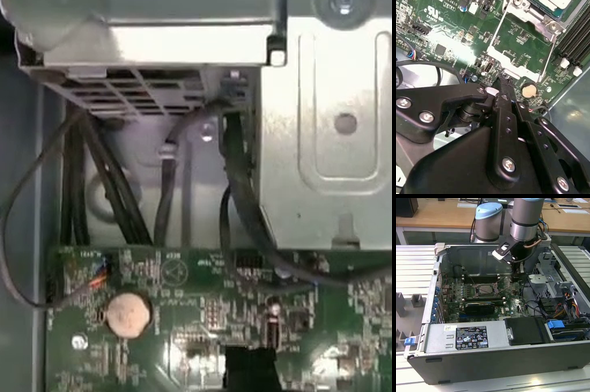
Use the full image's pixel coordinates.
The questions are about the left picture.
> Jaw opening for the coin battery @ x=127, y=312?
~20 millimeters.
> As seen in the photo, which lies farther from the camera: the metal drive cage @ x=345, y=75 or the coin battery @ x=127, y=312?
The coin battery.
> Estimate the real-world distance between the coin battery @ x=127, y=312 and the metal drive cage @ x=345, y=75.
~139 millimeters.
